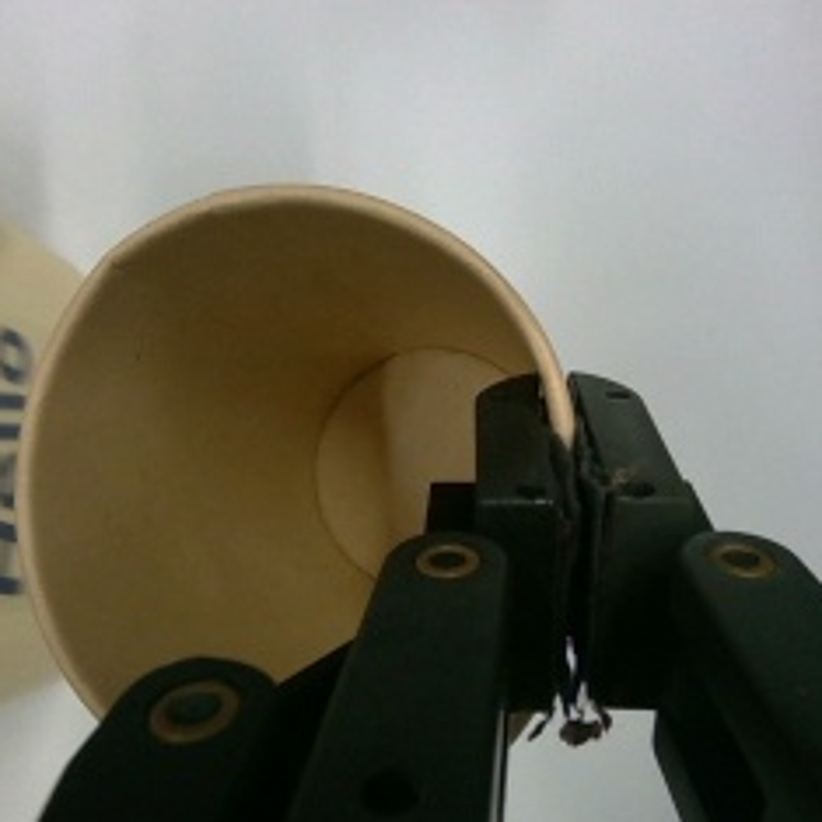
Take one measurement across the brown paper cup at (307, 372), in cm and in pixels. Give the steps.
Physical span ≈ 7.1 cm
Edges: (42, 618), (453, 238)
Span in the image = √((453 − 42)² + (618 − 238)²) = 560 px
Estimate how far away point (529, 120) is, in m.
0.248
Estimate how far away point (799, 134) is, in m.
0.243
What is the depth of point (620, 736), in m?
0.223
